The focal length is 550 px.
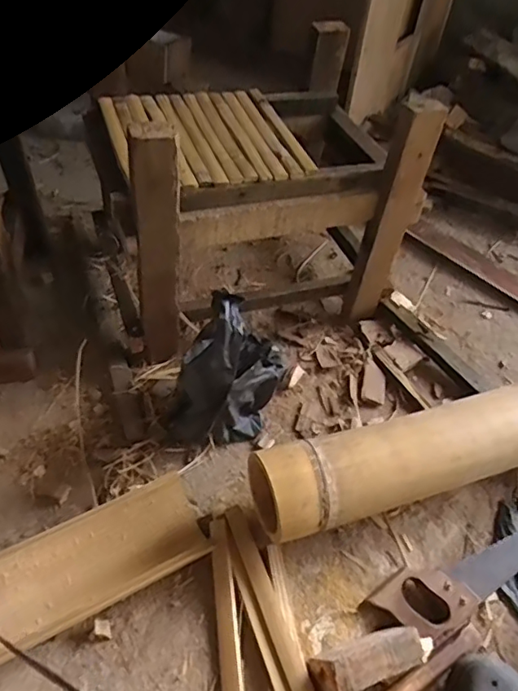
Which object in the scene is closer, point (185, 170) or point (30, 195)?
point (185, 170)

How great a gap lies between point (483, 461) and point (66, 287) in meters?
0.787

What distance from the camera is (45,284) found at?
1.052 meters

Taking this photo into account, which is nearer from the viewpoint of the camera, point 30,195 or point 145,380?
point 145,380

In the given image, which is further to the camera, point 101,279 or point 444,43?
point 444,43

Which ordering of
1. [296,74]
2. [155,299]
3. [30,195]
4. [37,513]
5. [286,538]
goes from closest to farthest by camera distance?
1. [286,538]
2. [37,513]
3. [155,299]
4. [30,195]
5. [296,74]

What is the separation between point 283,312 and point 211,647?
1.922 ft

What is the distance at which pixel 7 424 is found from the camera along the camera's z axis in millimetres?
845

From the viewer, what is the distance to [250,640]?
26.06 inches

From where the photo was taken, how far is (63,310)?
3.298 feet

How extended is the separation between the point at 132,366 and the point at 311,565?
43.4cm

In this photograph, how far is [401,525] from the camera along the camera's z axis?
795 millimetres

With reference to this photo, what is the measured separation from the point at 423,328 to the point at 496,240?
16.49 inches

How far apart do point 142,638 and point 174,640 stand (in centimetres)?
4.0

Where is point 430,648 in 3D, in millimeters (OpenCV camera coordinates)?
(213, 376, 678)

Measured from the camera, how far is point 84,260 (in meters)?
1.090

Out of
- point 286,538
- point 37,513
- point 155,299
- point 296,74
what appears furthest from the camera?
point 296,74

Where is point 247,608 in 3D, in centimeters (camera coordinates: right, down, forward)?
(-1.5, 32.8, 68.2)

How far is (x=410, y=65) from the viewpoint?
63.29 inches

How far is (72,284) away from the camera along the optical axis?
3.445 ft

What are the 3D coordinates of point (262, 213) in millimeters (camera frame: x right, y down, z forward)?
(5, -196, 813)

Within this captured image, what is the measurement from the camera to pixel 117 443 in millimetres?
823

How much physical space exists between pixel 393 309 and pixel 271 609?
59.1 cm
